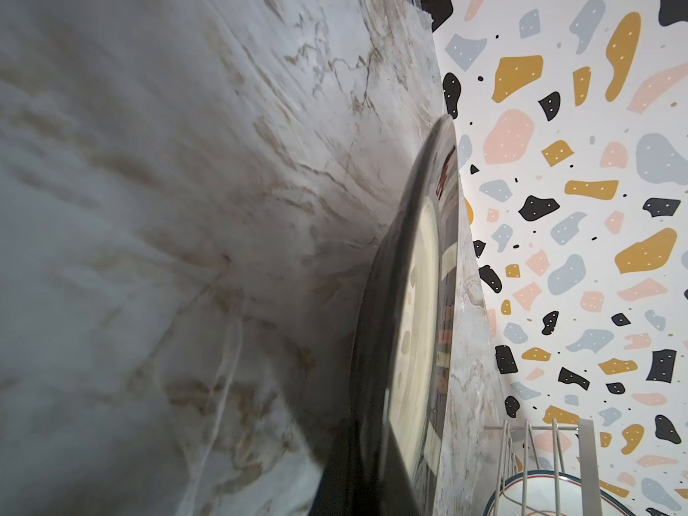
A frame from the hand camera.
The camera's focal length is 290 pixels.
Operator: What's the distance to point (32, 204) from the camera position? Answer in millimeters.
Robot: 80 mm, roughly.
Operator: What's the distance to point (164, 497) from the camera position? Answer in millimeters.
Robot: 93 mm, roughly.
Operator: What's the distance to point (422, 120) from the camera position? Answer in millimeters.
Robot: 286 mm, roughly.
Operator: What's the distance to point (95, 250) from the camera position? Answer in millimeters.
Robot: 88 mm, roughly.
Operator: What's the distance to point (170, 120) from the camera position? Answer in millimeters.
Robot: 108 mm, roughly.
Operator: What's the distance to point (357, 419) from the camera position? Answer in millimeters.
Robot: 76 mm, roughly.
